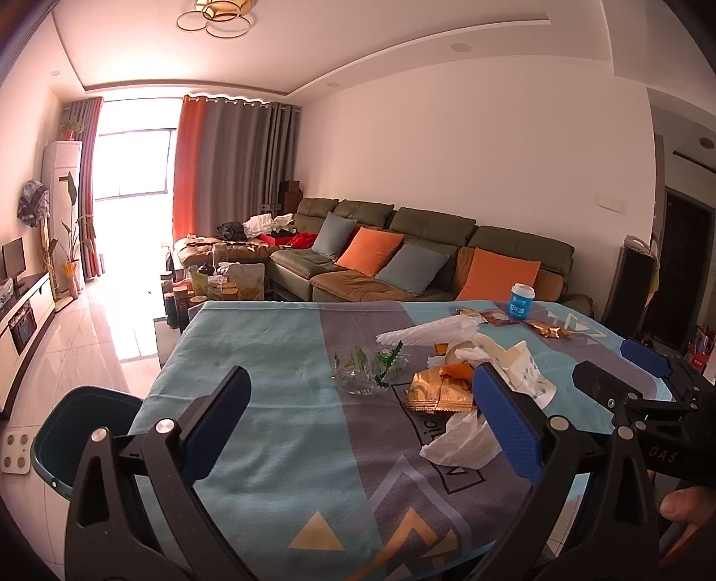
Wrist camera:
<question>Determine whether the spot at pixel (375,96) is positioned at a distance of less than 670 cm from the camera.</question>
<answer>yes</answer>
<question>I want the depth gap: how far behind the spot at pixel (541,349) is the spot at pixel (413,132)? Answer in centimeters.</question>
<answer>About 214 cm further away.</answer>
<question>Find out if the spot at pixel (556,357) is farther than 20 cm from the camera</question>
<answer>yes</answer>
